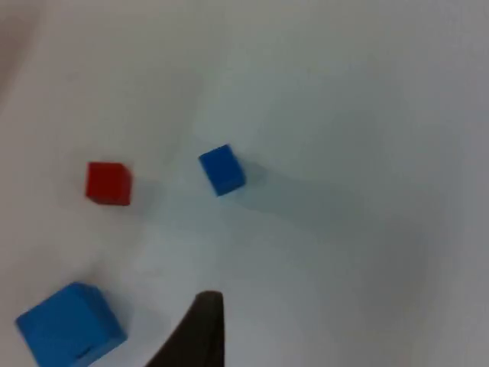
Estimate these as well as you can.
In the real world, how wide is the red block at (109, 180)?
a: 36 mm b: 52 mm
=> a
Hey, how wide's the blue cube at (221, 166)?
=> 28 mm
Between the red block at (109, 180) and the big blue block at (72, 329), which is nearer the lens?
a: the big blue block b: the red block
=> a
